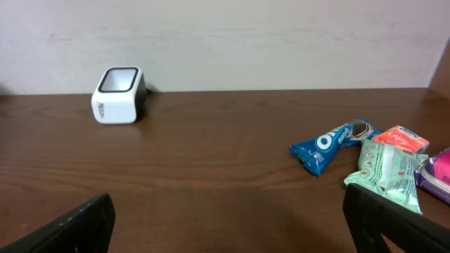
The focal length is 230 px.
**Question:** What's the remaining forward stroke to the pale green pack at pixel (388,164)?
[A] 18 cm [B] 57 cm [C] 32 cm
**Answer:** [A] 18 cm

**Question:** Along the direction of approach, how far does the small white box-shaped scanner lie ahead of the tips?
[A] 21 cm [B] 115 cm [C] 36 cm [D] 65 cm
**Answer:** [C] 36 cm

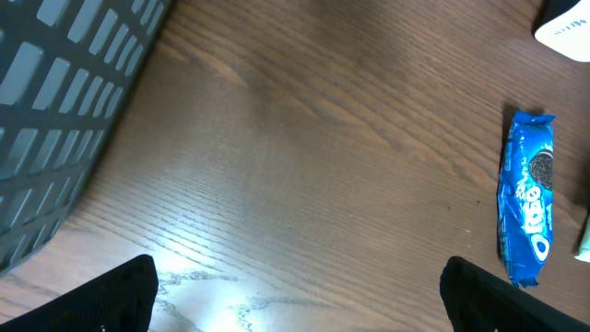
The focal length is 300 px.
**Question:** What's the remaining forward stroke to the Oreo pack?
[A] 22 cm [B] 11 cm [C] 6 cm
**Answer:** [A] 22 cm

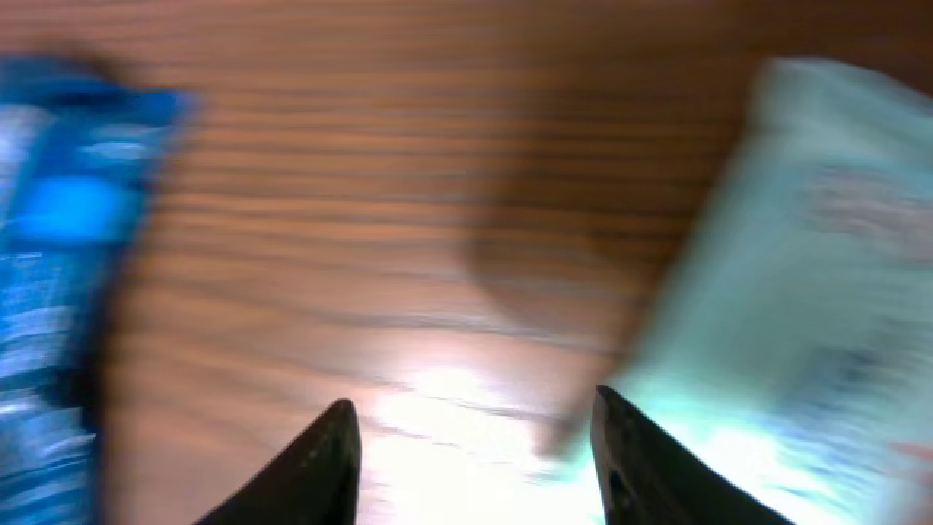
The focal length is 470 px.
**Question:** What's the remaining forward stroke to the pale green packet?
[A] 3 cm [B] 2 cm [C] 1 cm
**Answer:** [A] 3 cm

